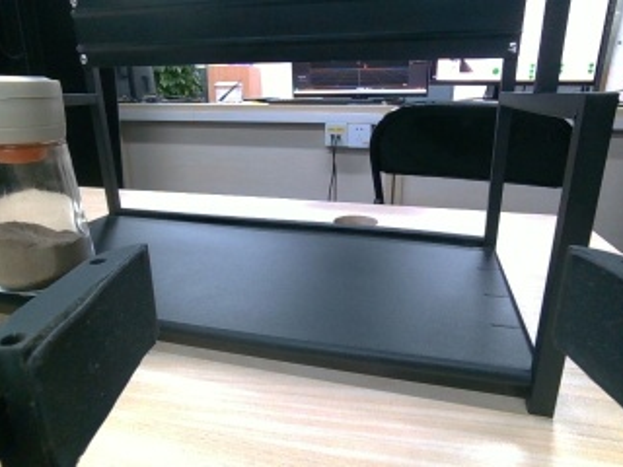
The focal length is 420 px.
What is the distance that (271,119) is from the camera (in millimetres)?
1741

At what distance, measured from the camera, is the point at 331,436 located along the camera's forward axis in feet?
0.67

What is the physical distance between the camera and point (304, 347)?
0.26 metres

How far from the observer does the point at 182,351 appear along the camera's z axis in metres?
0.27

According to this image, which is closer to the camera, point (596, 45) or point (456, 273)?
point (456, 273)

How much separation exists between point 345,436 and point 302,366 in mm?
59

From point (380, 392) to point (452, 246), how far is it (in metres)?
0.23

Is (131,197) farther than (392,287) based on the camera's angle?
Yes

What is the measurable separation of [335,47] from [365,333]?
9.27 inches

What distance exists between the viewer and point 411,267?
1.207 feet

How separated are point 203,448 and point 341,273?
0.19m

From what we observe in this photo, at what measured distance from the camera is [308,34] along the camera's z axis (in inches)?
14.10

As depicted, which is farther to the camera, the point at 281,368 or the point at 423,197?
the point at 423,197

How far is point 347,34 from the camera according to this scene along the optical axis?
1.144ft

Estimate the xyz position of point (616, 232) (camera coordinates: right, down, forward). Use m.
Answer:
(1.150, -0.003, 1.583)

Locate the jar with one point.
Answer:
[18, 185]

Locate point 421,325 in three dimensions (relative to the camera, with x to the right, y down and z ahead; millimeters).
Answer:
(73, 61, 281)

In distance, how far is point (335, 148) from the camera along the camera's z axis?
1733 millimetres
